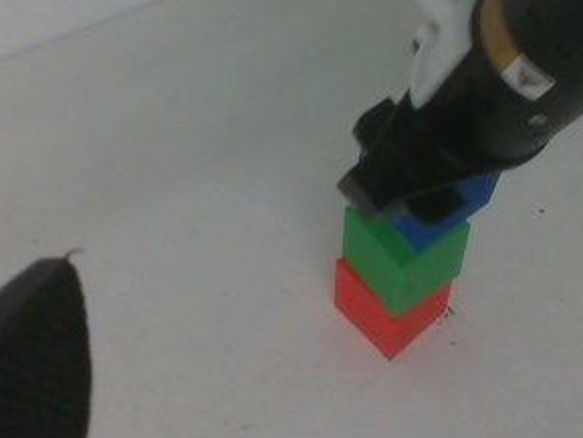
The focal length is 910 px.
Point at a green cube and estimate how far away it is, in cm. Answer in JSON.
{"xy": [402, 273], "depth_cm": 48.2}
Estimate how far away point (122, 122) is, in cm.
67.8
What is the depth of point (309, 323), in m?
0.562
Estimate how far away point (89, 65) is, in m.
0.718
